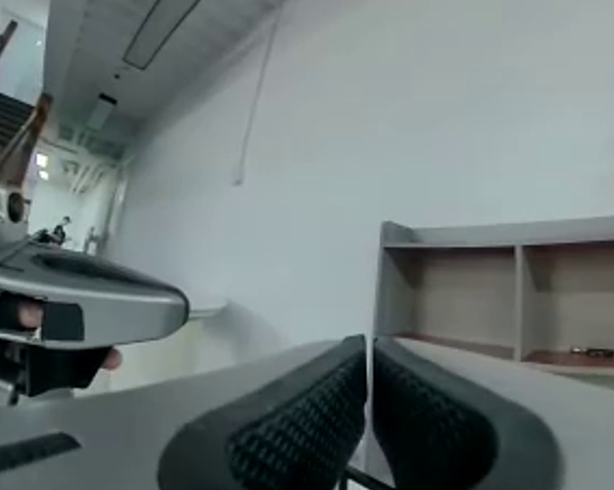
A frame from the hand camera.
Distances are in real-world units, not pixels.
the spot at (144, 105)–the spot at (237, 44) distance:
1.99 m
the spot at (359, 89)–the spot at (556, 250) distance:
0.85 m
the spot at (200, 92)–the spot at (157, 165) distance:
0.83 m
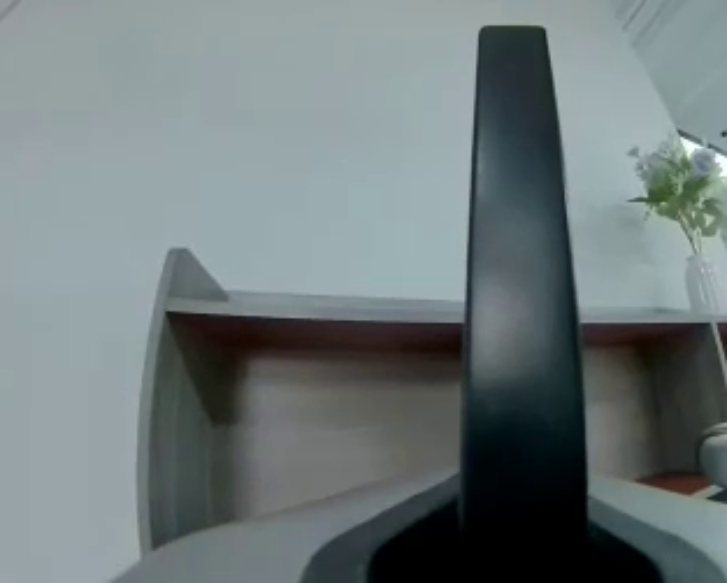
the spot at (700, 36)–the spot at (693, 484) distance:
2.29 m
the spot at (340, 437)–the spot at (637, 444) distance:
0.42 m
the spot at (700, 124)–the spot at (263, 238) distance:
2.86 m
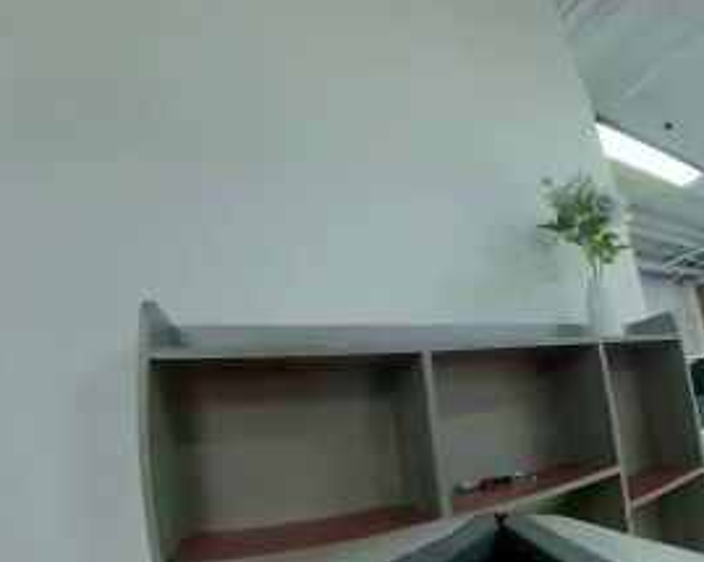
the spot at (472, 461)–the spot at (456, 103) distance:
0.75 m
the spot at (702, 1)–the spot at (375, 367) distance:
2.37 m
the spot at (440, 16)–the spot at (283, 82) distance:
0.51 m
